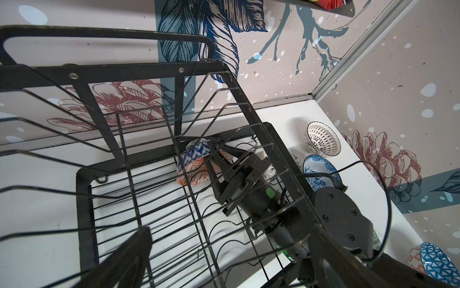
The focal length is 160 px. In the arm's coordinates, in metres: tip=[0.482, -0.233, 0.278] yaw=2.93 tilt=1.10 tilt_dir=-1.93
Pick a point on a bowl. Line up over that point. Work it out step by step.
Bowl: pixel (194, 167)
Going straight down, the gripper lands at: (187, 254)
Error right in the picture: about -0.012 m (measured in the arm's xy plane; from this camera angle, the point appears right of the landing spot)
Error up in the picture: about 0.122 m
Picture right, in the arm's axes = (cos(yaw), sin(yaw)) = (cos(2.93), sin(2.93)) = (-0.978, 0.210)
Picture up, in the arm's axes = (-sin(yaw), cos(yaw)) = (-0.210, -0.978)
Move = error right * picture right + error up * picture up = -0.012 * (-0.978, 0.210) + 0.122 * (-0.210, -0.978) = (-0.014, -0.122) m
Target = tip + move = (0.482, -0.233) + (-0.014, -0.122) = (0.468, -0.355) m
Length of the move = sqrt((-0.014)^2 + (-0.122)^2) = 0.123 m
Lined up before the move (within 0.02 m)? 0.123 >= 0.02, so no
